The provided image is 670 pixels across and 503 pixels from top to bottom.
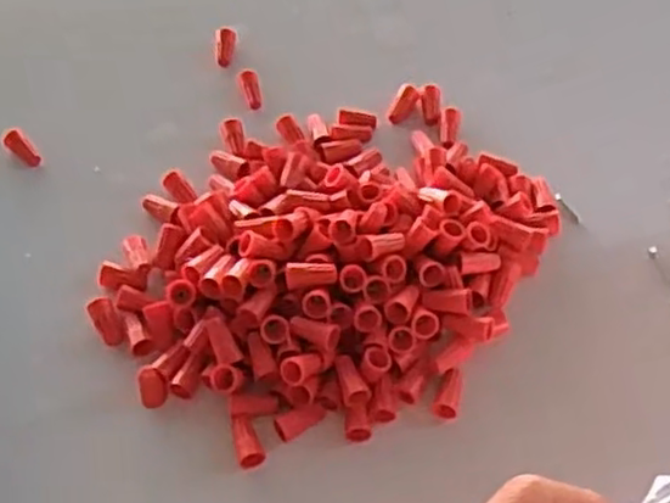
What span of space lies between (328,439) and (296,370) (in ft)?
0.11

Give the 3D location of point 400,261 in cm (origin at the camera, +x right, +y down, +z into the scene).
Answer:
(3.0, 0.4, 40.0)

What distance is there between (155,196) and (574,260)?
0.714ft

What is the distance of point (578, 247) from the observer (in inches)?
17.29

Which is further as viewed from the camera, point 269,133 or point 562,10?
point 562,10

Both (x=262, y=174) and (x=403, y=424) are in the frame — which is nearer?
(x=403, y=424)

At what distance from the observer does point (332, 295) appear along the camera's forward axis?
39.4 centimetres

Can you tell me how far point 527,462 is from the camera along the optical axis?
0.38 m

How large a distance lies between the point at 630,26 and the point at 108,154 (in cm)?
32.1

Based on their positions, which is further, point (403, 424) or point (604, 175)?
point (604, 175)

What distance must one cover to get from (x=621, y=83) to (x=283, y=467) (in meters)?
0.30

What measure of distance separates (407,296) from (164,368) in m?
0.11

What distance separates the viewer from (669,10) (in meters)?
0.54

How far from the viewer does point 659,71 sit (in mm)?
510

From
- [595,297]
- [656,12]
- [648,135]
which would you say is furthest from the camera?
[656,12]

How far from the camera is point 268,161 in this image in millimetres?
456

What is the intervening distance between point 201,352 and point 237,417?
3.5 centimetres

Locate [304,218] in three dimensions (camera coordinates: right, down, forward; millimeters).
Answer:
(-15, -16, 415)

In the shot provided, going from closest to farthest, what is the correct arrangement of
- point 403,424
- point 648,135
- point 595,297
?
point 403,424
point 595,297
point 648,135

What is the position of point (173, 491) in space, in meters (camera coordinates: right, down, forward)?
(-0.068, 0.101, 0.367)

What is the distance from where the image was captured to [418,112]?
489 millimetres

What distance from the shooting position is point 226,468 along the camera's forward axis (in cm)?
37.2

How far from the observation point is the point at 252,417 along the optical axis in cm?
37.9
